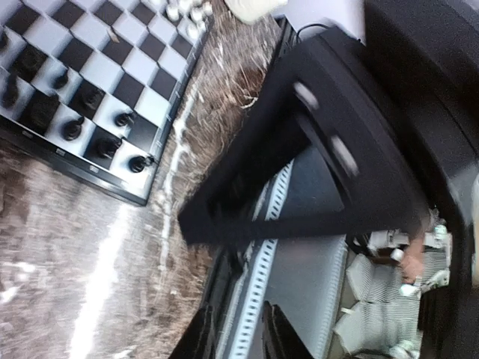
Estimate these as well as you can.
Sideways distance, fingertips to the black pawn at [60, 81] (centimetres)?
14.4 cm left
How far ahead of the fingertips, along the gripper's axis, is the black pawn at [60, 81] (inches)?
About 4.8 in
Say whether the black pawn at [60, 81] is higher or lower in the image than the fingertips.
Higher
